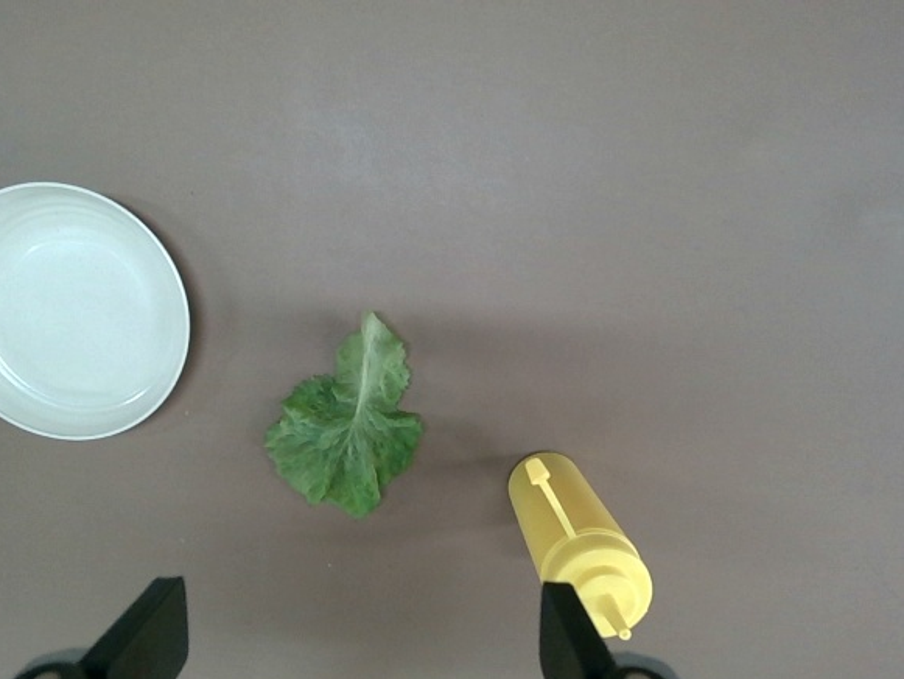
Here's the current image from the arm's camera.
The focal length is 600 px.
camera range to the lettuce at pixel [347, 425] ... 484mm.
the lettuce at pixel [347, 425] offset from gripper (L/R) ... 36mm to the left.
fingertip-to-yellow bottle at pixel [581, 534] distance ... 236mm.
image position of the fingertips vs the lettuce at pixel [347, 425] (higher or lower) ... Lower.
